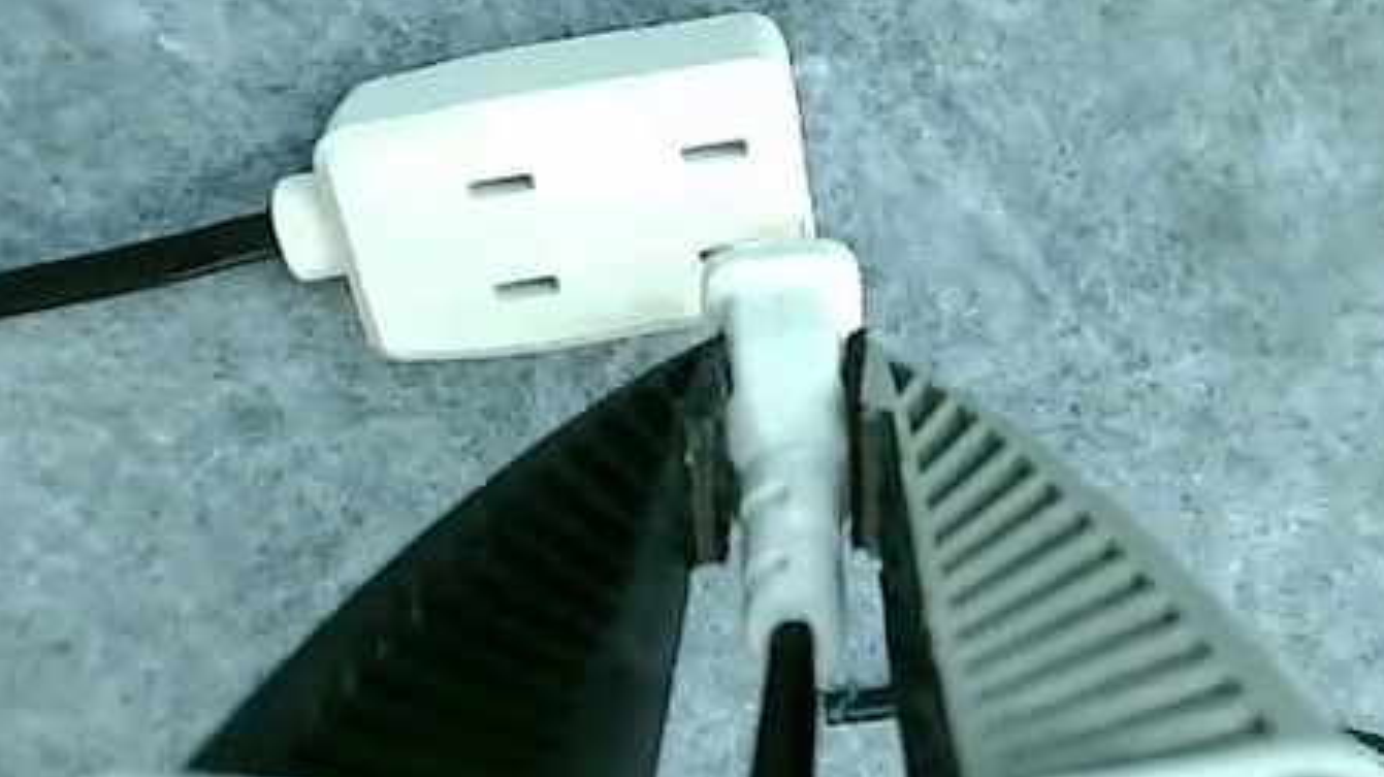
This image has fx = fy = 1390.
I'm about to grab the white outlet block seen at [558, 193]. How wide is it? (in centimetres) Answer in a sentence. The white outlet block seen at [558, 193] measures 3.2 cm across.
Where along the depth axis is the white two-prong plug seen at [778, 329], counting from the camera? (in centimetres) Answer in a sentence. Along the camera's viewing axis, the white two-prong plug seen at [778, 329] is 13.5 cm out.
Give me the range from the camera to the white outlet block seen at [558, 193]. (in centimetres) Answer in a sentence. The camera sees the white outlet block seen at [558, 193] at a depth of 14.2 cm.
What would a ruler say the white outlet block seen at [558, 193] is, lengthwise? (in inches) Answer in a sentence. The physical length of the white outlet block seen at [558, 193] comes to roughly 2.2 in.
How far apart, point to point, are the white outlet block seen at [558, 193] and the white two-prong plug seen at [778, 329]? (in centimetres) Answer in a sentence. The real-world distance between the white outlet block seen at [558, 193] and the white two-prong plug seen at [778, 329] is approximately 2.7 cm.
